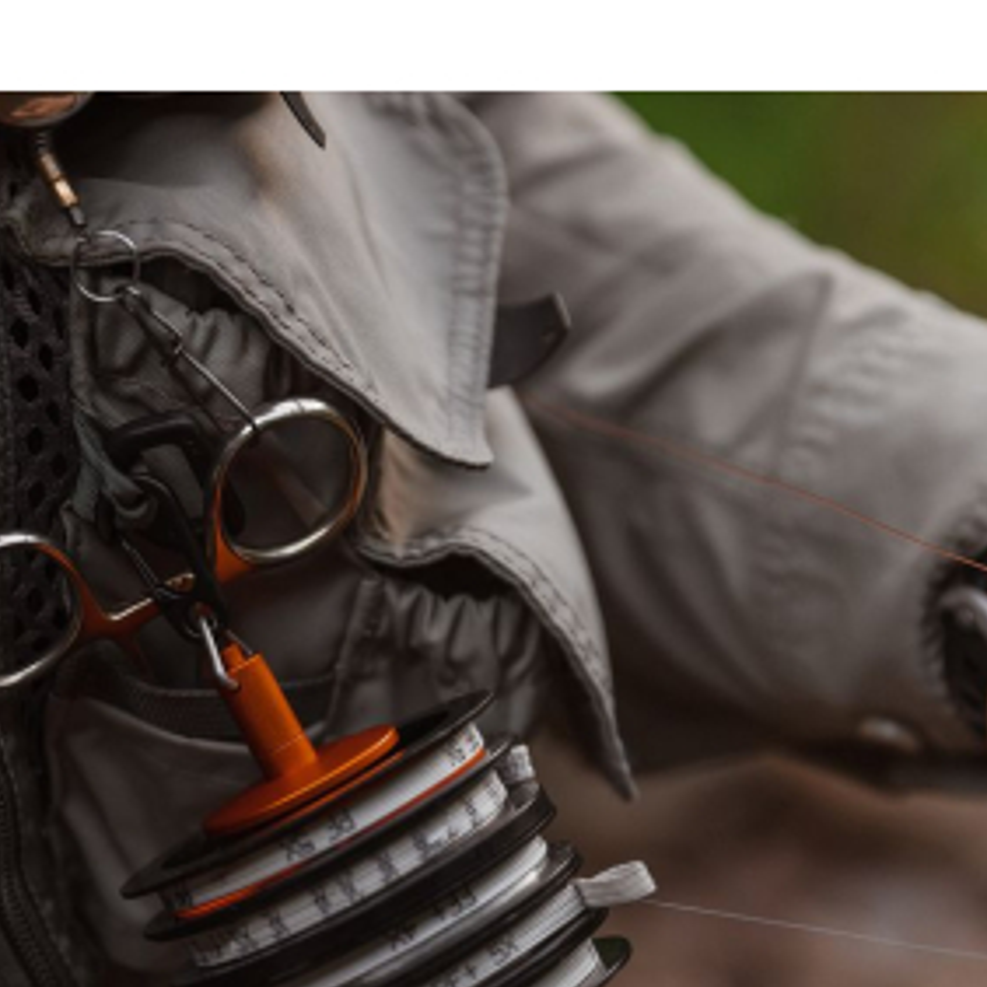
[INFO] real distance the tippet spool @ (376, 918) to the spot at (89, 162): 13.4 cm
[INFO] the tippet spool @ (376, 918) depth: 49.2 cm
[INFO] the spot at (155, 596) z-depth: 51.9 cm
